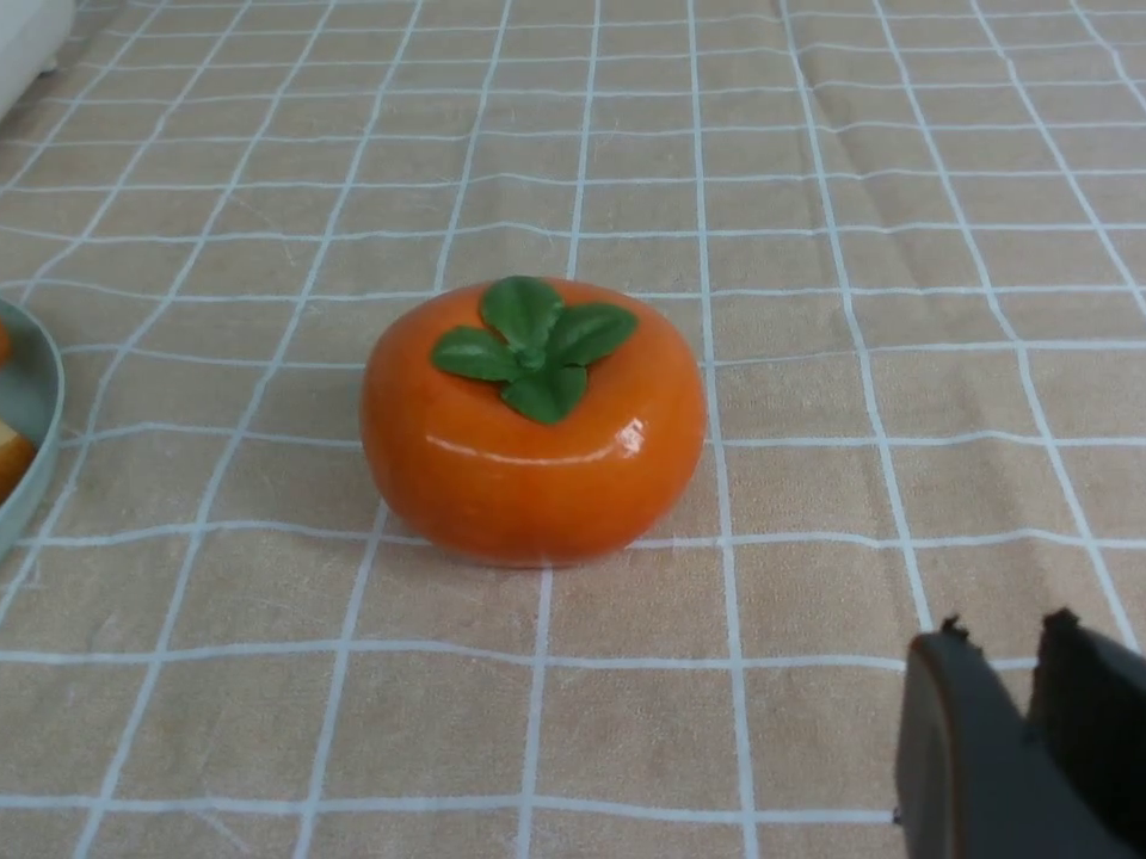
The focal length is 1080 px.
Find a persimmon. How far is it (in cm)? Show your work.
Pixel: (534, 397)
Edge pixels: (359, 421), (706, 421)
Span in pixels = 706 - 359 = 347 px
Real span ≈ 8.8 cm
Depth = focal length × real span / span in pixels = 1080 × 8.8 / 347 = 27.4 cm
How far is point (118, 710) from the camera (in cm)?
26.7
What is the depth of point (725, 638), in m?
0.272
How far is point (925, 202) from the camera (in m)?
0.420
